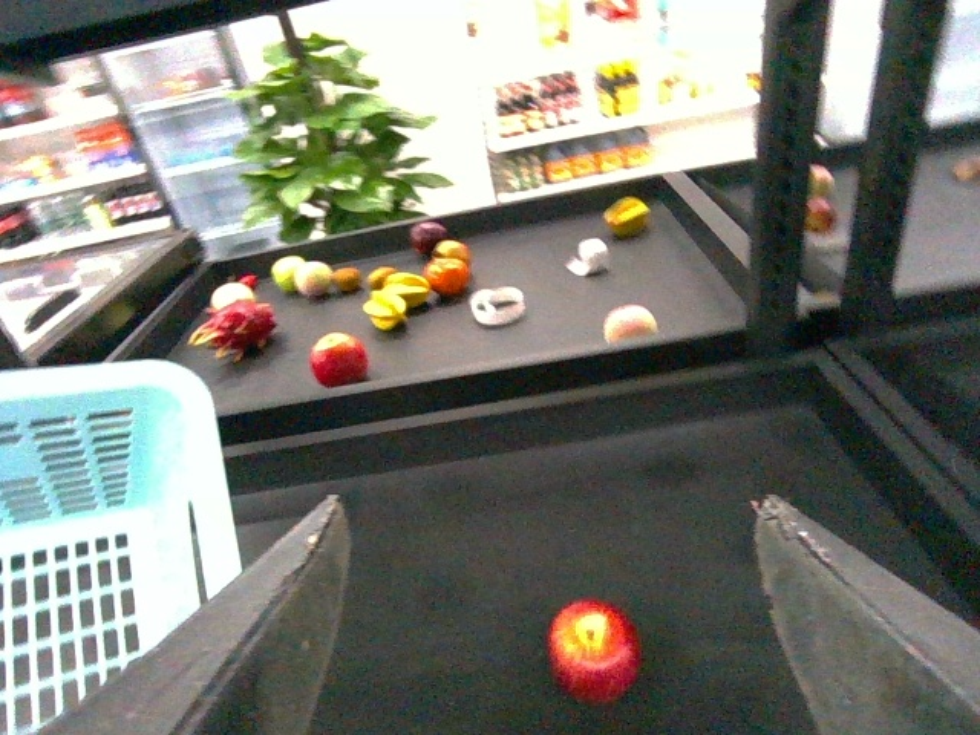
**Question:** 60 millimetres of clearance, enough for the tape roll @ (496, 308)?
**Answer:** No.

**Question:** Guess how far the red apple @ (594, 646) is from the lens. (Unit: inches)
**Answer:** 19.9 inches.

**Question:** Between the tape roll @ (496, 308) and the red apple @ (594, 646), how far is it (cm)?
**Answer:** 69.1 centimetres.

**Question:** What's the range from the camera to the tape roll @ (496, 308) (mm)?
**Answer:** 1099 millimetres.

